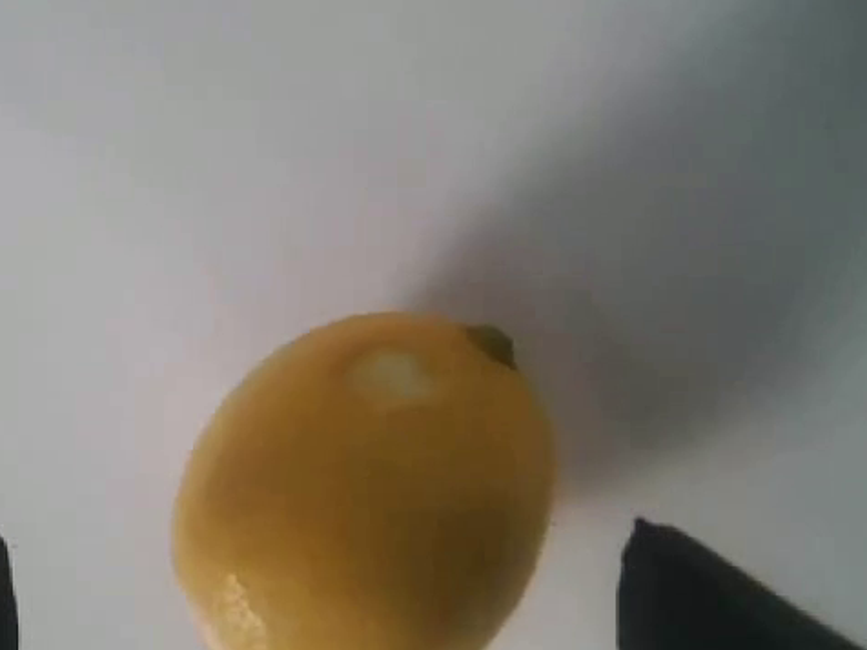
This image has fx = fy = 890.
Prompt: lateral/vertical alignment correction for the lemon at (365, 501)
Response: right by 0.6 cm; up by 1.0 cm

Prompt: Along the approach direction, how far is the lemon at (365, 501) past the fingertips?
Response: 0.5 cm

